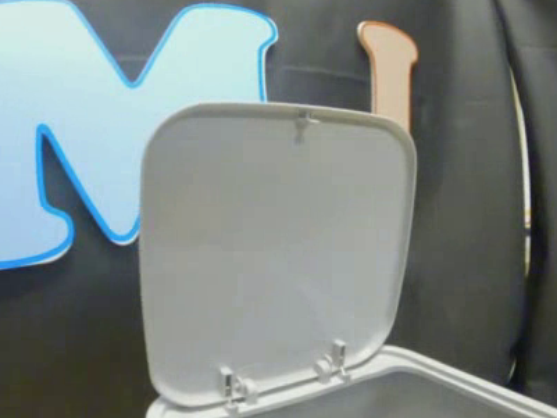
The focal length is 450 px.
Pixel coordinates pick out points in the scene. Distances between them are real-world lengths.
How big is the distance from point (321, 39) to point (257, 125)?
1.348 feet

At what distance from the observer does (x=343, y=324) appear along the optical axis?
29.6 centimetres

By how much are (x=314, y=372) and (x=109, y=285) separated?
238mm

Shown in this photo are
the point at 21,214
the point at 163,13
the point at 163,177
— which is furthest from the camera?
the point at 163,13

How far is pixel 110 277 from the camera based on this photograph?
0.415 metres

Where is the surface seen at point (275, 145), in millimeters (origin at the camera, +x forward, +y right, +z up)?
(245, -1, 41)

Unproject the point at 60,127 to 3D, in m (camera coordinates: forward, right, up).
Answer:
(0.386, -0.208, 0.097)

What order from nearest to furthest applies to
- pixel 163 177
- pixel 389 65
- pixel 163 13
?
pixel 163 177 → pixel 163 13 → pixel 389 65

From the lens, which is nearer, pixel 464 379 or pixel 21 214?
pixel 464 379

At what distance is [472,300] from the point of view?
694 mm

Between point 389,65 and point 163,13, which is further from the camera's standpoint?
point 389,65

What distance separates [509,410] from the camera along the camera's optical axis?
21.4 cm

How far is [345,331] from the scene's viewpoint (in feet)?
0.978

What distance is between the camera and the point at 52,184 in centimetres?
38.3

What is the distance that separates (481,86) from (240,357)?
686 mm

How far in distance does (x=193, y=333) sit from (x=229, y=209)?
0.279 feet

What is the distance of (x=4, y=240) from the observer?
346 millimetres

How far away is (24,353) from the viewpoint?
1.201 ft

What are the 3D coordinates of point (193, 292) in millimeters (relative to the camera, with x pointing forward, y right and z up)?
(236, -47, -52)

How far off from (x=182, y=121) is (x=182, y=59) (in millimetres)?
291

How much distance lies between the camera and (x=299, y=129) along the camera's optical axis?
250 millimetres

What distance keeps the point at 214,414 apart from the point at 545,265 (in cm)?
64.5

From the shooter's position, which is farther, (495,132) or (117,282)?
(495,132)
